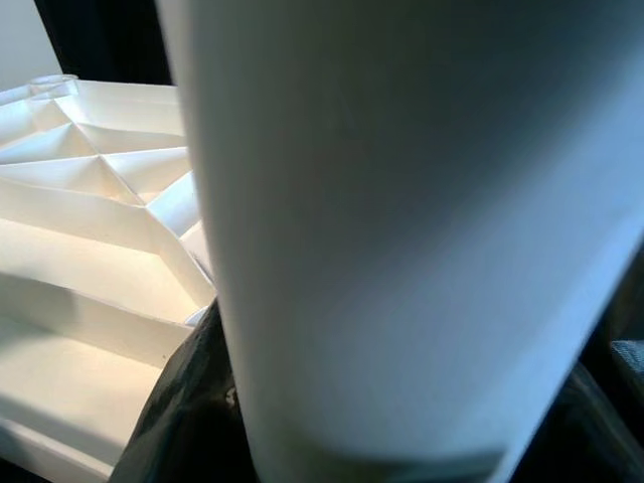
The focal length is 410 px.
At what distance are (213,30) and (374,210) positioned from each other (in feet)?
0.09

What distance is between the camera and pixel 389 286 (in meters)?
0.05

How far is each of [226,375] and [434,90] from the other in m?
0.05

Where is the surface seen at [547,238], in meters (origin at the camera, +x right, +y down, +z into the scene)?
(0.029, 0.001, 0.051)

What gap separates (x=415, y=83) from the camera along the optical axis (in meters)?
0.04

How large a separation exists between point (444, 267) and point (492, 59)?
0.078 feet

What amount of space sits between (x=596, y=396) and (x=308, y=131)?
58mm

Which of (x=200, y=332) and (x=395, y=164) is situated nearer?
(x=395, y=164)

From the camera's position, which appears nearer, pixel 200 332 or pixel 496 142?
pixel 496 142

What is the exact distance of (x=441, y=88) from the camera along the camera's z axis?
4.2cm

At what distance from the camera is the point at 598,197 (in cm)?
5.0

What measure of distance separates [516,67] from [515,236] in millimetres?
20

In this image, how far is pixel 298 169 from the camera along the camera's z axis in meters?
0.05

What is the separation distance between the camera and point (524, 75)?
42mm

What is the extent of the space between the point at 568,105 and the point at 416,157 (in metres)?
0.02

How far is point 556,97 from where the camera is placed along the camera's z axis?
0.04 metres

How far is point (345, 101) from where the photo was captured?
44 mm

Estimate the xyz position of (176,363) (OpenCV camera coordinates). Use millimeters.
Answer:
(-23, 21, 66)

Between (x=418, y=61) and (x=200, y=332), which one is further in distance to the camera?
(x=200, y=332)

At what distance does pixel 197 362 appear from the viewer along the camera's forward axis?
0.06 metres

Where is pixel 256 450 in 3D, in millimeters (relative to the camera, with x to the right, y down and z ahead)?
(-10, 33, 61)
